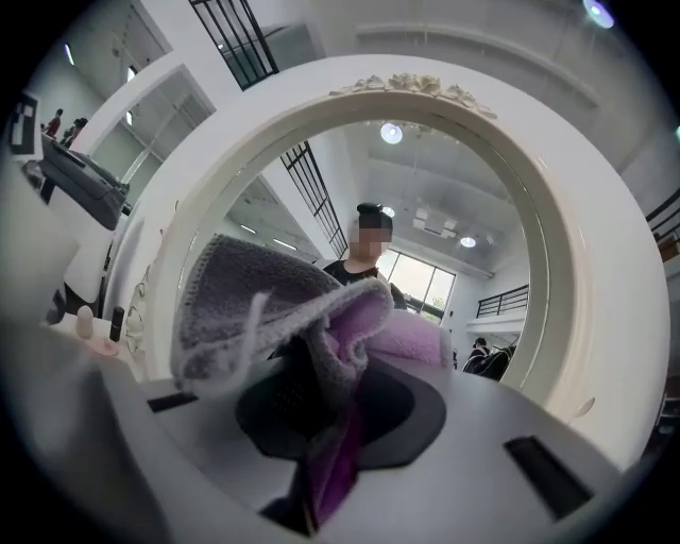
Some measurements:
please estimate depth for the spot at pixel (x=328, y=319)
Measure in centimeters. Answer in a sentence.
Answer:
The camera is separated from the spot at pixel (x=328, y=319) by 8.8 cm.
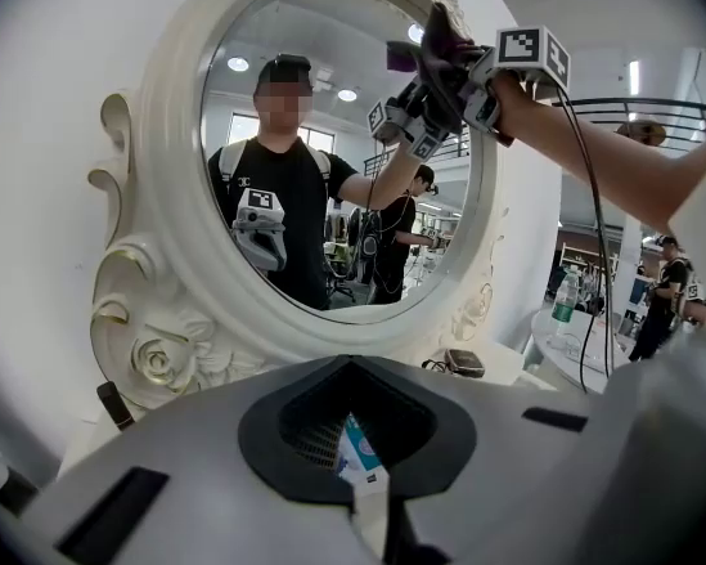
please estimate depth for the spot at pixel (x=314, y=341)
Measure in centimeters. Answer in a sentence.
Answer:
The camera is separated from the spot at pixel (x=314, y=341) by 19.7 cm.
